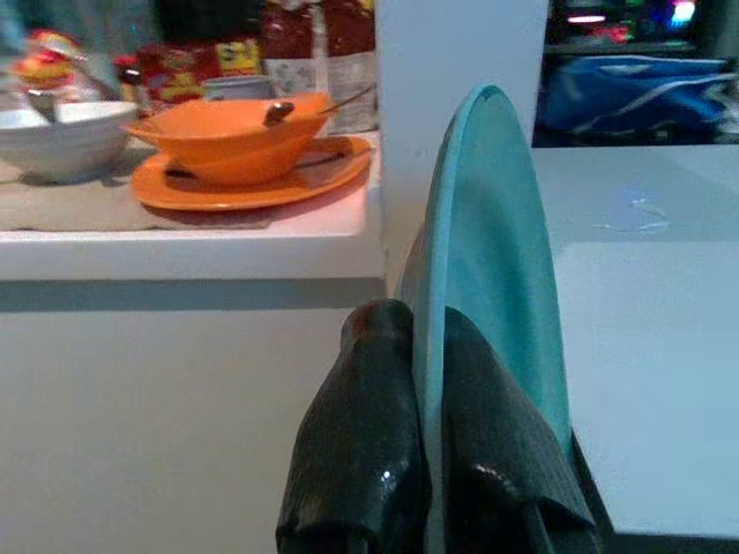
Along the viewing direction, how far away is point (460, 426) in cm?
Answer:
6.0 cm
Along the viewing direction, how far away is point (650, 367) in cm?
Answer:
27.6 cm
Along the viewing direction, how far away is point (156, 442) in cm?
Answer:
44.7 cm
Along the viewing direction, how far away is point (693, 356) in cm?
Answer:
28.5 cm
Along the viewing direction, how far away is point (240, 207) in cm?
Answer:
33.1 cm
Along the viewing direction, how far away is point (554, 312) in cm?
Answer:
22.8 cm
